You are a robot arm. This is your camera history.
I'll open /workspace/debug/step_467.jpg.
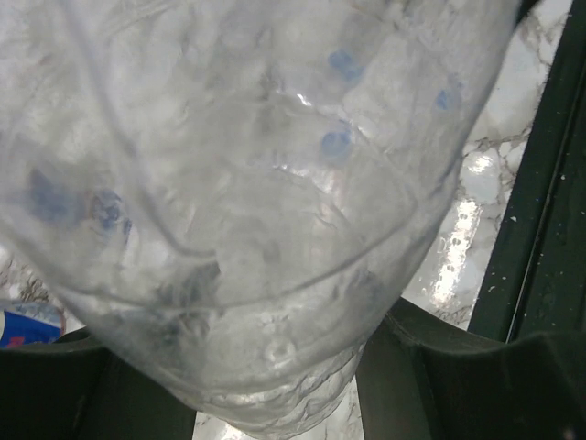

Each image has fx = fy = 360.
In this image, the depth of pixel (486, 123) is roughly 35.8cm.
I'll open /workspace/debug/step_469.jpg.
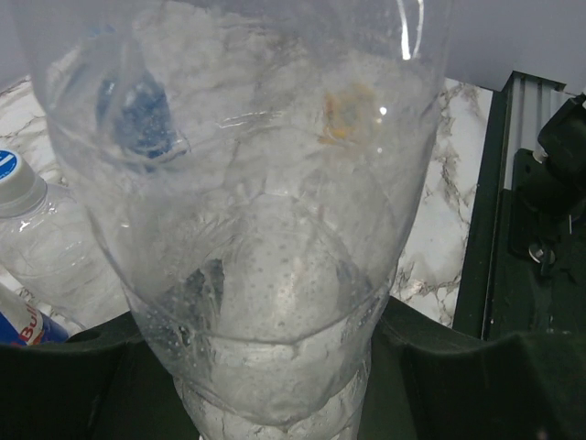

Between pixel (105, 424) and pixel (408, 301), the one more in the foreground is pixel (105, 424).
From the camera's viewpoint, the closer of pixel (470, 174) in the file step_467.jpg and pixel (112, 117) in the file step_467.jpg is pixel (112, 117) in the file step_467.jpg.
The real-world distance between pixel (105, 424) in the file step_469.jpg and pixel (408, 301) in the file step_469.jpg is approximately 36.3cm.
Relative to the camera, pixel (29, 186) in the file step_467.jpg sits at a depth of 24.4cm.
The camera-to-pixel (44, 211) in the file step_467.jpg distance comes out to 23.9cm.
